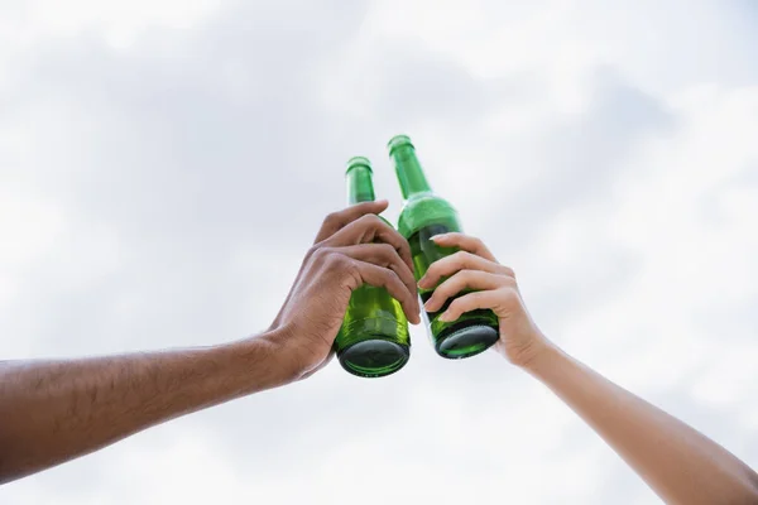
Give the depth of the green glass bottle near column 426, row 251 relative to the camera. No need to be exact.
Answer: 60 cm
